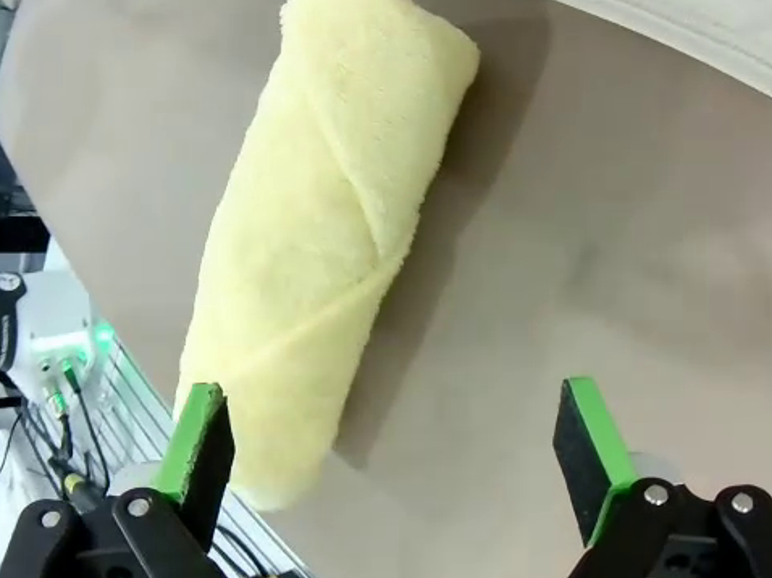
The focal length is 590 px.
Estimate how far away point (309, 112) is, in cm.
20.4
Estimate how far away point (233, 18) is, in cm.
34.2
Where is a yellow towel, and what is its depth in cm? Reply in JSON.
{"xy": [314, 225], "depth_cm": 21.5}
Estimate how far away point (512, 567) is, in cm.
22.8
